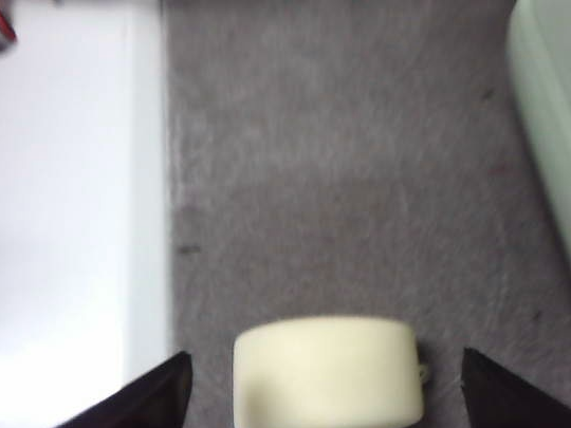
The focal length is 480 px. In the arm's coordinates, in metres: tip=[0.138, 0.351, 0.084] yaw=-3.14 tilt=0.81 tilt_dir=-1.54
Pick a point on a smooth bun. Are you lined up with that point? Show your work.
Smooth bun: at (327, 378)
Where the gripper would land if lowered vertically: (330, 381)
Offset right in the image ≈ -0.001 m
Offset up in the image ≈ 0.001 m
Image right, in the arm's axes = (cos(yaw), sin(yaw)) = (cos(-3.14), sin(-3.14)) = (-1.000, -0.002)
Image up, in the arm's axes = (-sin(yaw), cos(yaw)) = (0.002, -1.000)
Move = offset right · image right + offset up · image up = -0.001 · (-1.000, -0.002) + 0.001 · (0.002, -1.000) = (0.001, -0.001) m
Target = tip + move = (0.138, 0.351) + (0.001, -0.001) = (0.139, 0.350) m
Length of the move = √(0.001² + (-0.001)²) = 0.001 m
Lined up (within 0.02 m)? 0.001 < 0.02, so yes
